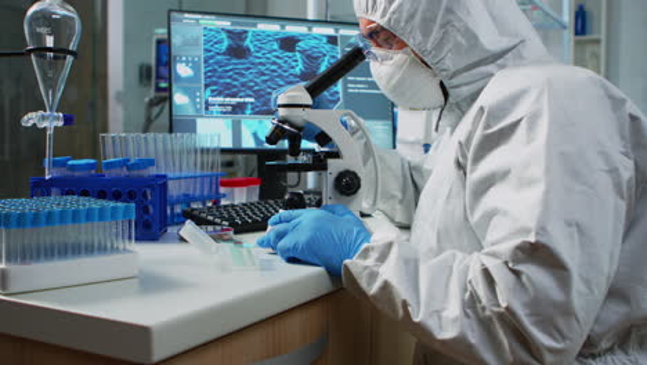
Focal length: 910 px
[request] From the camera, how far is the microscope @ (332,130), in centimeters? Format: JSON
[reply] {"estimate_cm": 166}
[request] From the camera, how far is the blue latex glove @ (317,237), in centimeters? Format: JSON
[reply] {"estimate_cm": 140}
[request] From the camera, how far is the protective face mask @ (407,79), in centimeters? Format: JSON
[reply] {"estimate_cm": 171}
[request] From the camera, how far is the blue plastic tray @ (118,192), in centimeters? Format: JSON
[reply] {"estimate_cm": 153}
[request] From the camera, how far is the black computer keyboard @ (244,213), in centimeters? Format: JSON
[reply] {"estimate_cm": 172}
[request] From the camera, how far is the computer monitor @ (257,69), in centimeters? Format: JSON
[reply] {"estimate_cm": 218}
